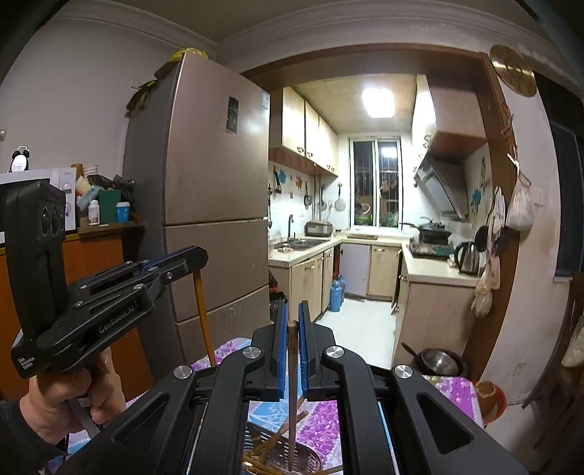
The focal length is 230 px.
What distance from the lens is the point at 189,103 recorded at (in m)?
0.64

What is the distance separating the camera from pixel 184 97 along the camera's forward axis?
609 mm

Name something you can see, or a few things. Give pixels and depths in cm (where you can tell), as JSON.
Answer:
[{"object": "darker chopstick", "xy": [292, 365]}, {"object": "flowered cloth", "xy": [321, 420], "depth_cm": 37.0}, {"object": "fridge", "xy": [204, 190], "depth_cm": 77.4}, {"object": "metal strainer basket", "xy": [310, 457]}]

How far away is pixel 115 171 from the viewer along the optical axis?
898 millimetres

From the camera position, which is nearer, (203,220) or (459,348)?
(203,220)

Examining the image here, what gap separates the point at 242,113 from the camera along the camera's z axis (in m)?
0.87

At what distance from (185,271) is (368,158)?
11.202 ft

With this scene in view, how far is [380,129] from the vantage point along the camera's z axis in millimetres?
2683

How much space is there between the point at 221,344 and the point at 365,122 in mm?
2949

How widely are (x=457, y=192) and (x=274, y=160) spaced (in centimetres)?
179.0

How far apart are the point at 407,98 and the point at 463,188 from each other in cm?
106.9

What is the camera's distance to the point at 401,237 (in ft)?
9.09

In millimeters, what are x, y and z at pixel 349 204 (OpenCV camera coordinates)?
(857, -654, 3178)

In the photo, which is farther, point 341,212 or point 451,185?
point 341,212

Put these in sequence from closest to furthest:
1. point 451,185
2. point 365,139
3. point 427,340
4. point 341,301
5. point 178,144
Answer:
point 178,144 → point 427,340 → point 451,185 → point 341,301 → point 365,139

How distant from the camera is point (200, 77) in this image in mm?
635

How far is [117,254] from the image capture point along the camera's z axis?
27.63 inches

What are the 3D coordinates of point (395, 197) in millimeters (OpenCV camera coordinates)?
(1544, -765, 2999)
